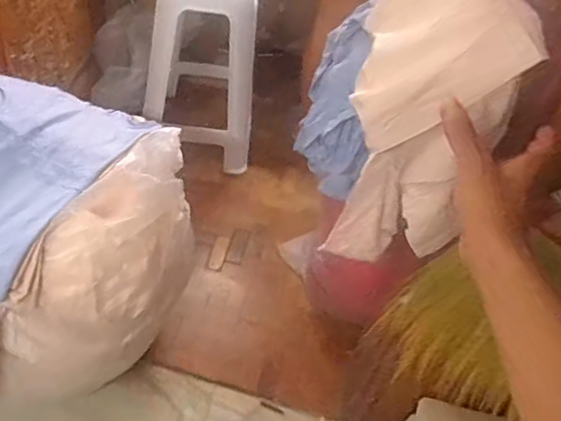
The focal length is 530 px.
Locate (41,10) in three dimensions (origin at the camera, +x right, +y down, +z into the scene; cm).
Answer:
(-64.2, -53.9, 133.2)

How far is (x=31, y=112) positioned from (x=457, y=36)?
0.811 meters

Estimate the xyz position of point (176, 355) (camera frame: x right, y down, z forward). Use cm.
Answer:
(-26.0, 35.5, 129.7)

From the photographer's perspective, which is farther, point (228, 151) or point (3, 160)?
point (228, 151)

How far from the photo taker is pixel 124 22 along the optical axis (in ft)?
5.999

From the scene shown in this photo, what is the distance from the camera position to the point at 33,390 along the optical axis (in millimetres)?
1149

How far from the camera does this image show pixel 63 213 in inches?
34.32

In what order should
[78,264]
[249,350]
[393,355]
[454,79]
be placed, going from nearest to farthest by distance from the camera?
[454,79], [78,264], [393,355], [249,350]

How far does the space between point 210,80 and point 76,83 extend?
544mm

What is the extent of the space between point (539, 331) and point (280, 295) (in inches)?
44.61

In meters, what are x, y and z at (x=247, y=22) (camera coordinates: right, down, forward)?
(-0.104, -0.568, 1.588)

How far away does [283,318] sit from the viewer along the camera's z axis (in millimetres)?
1412

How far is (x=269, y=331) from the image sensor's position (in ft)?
4.559

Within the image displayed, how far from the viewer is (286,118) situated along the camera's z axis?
1.943 m

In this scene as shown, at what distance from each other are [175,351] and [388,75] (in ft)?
3.007

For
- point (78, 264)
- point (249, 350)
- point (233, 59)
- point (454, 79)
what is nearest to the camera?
point (454, 79)

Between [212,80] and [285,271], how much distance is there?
89.6 cm

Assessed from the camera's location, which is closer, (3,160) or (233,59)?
(3,160)

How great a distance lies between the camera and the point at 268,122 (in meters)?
1.947

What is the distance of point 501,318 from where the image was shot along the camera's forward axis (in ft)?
1.515

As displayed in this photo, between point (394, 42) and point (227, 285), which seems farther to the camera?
point (227, 285)

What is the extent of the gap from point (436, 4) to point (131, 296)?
2.194 feet

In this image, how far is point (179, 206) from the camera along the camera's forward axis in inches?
40.81
